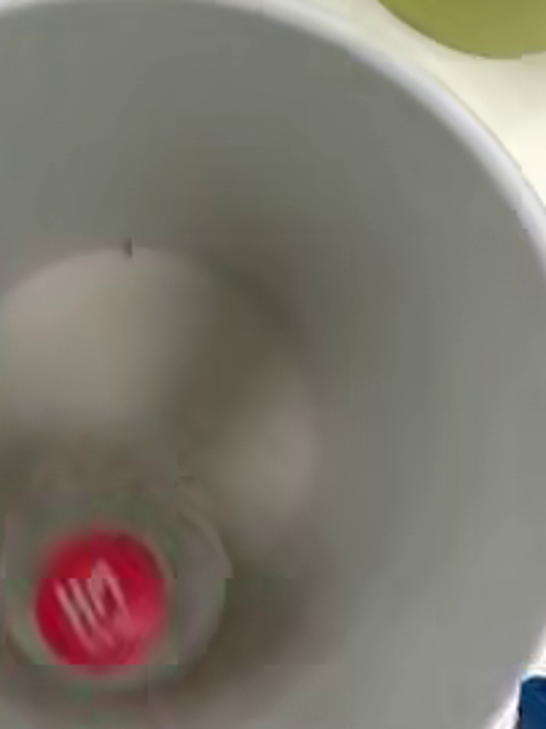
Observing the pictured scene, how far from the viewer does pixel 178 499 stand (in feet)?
1.44

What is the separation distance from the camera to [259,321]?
450 millimetres

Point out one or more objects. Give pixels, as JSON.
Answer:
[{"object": "small clear red-capped plastic bottle", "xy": [108, 595]}]

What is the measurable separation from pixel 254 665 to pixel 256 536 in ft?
0.28

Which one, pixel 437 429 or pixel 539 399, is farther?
pixel 437 429

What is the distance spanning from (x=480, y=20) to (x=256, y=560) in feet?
0.76

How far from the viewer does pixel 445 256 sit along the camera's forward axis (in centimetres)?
27.7

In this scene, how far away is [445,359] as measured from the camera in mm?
301

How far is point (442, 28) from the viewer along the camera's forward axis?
0.46 meters

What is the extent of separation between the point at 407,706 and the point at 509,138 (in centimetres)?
29.1

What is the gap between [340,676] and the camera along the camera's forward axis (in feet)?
1.02

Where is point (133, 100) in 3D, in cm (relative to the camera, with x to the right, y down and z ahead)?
(-3.8, -7.0, 28.3)

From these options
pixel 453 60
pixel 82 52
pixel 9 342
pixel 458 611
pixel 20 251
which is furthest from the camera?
pixel 453 60

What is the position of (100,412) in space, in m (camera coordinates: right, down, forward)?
(-0.074, 0.021, 0.446)

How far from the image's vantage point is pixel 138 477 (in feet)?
1.45

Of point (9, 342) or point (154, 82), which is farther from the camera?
point (9, 342)

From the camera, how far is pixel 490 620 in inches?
10.23

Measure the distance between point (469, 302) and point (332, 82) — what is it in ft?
0.21
